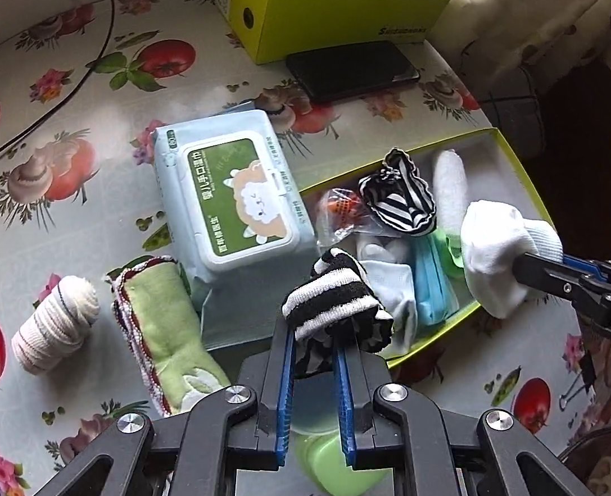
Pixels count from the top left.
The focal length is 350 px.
How far apart, point to point, are the point at x=104, y=199 and the point at x=475, y=212 (inches)? Tell me briefly.
11.3 inches

How far apart, point to point, are the point at x=223, y=12 and the point at x=248, y=486 (inches)? Tell me briefly.
19.7 inches

How far apart, point to point, are the point at x=474, y=23 and the point at x=580, y=82 (inches)? Tell me briefly.
22.8 inches

Give the depth of the point at x=223, y=12 relative to the camera. I need it in inches. Tell me briefly.
The point at x=223, y=12 sits about 13.8 inches away.

If I'm looking through this camera, how far away is the point at x=475, y=212 (inches)? Tell me briefly.
7.5 inches from the camera.

